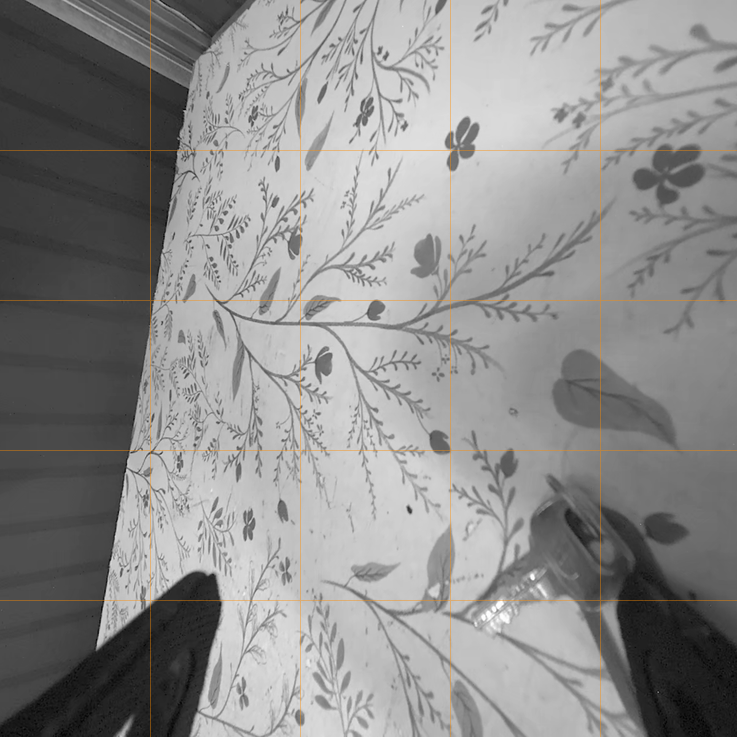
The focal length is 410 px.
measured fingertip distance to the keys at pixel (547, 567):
4 centimeters.
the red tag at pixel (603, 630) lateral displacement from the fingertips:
Right 5 centimeters.
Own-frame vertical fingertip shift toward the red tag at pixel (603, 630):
Down.
